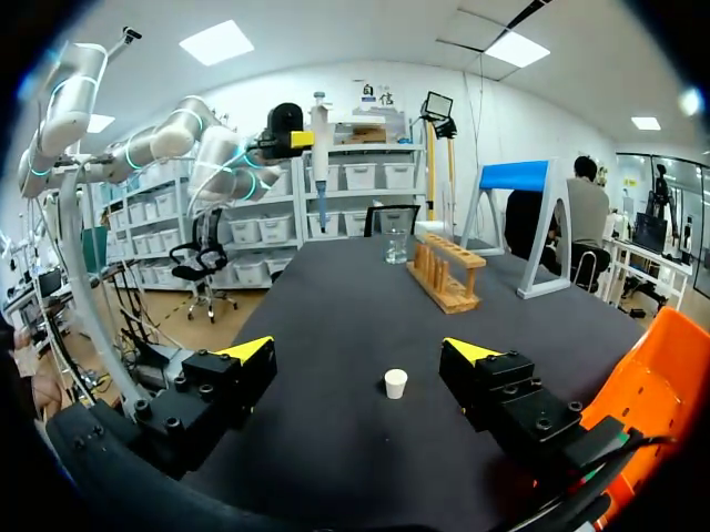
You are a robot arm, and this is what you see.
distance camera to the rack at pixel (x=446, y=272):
37.4 centimetres
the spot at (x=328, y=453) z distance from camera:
14.0 centimetres
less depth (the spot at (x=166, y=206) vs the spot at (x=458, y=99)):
The spot at (x=166, y=206)
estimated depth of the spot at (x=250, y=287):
220.9 centimetres
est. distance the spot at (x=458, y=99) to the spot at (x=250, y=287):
327.8 centimetres
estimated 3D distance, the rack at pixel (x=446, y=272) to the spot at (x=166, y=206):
284.8 centimetres
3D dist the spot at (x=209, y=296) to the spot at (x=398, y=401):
221.5 centimetres
